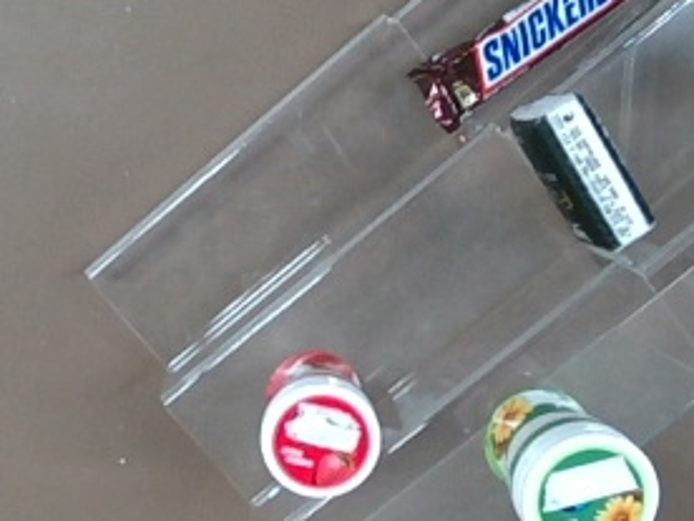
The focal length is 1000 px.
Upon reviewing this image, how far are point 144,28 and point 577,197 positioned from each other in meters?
0.27

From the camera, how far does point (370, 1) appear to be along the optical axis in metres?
0.58

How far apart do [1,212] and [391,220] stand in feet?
0.75

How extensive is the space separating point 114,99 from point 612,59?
0.28 meters

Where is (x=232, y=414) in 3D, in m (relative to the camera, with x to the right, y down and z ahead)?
(-0.066, 0.089, 0.569)

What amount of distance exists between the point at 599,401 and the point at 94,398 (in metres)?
0.30

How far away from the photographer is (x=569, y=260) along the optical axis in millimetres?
607

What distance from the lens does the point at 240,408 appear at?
57.2cm

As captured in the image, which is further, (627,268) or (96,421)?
(96,421)

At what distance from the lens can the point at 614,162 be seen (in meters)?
0.45

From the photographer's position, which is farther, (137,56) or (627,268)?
(137,56)

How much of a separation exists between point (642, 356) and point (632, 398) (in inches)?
0.87

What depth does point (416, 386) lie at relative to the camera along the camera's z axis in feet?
1.97

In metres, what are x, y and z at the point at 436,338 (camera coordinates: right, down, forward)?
(0.054, 0.048, 0.611)

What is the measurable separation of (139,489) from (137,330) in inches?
3.97

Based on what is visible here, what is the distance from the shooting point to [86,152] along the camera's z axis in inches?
22.86

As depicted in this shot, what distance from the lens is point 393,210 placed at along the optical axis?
58.0 cm

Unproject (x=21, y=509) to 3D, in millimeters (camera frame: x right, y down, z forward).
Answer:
(-204, 156, 603)

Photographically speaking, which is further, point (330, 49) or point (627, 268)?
point (330, 49)

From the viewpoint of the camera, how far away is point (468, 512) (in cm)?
54.4

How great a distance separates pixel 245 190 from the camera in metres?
0.59
